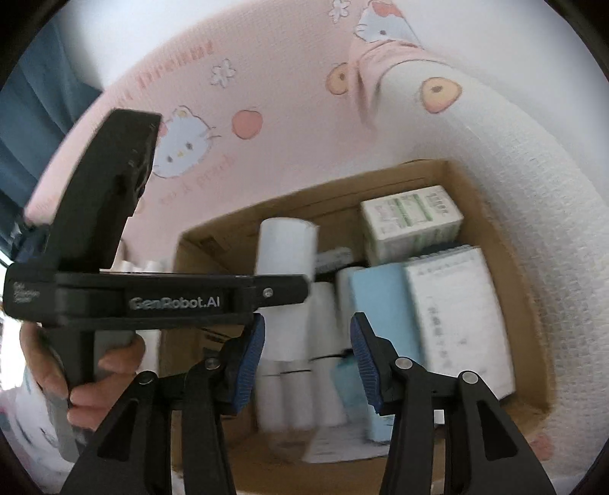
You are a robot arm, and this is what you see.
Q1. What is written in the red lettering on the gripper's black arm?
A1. The lettering is white, not red; it says GenRobot.AI.

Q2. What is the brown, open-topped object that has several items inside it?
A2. A cardboard box

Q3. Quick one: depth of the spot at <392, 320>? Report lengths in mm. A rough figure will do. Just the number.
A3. 178

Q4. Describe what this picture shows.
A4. A hand-held gripper with black and blue jaws is positioned over an open box of white rolls and small packages, with cartoon-cat bedding behind it.

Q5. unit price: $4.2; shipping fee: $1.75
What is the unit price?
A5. $4.2

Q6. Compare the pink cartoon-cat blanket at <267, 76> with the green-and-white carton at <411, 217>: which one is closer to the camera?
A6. green-and-white carton

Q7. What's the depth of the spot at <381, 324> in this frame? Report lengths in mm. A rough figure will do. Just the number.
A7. 180

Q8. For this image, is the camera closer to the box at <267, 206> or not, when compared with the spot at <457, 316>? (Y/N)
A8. N

